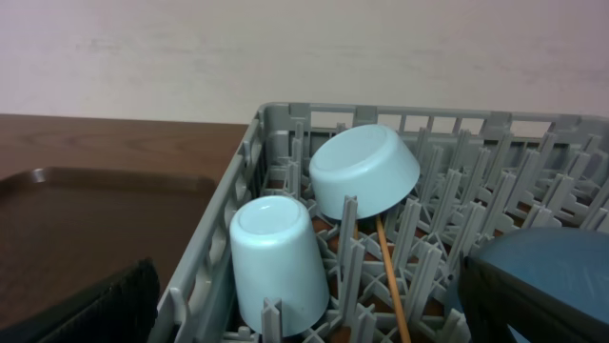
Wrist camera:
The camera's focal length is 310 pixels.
Determine if the end effector, advanced 5 centimetres along its pointing direction, would still be short of the white cup at [278, 265]. Answer in JSON. -> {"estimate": true}
How far ahead of the fingertips, in the direction they point, is the white bowl at [364, 165] in cm? Answer in JSON. -> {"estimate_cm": 18.5}
Where's the white bowl at [364, 165] relative to the claw, left or right? Answer in JSON. -> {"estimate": "right"}
Tell me which way, left or right, the TCP should go for the white cup at [278, 265]. Answer in JSON. -> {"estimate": "left"}
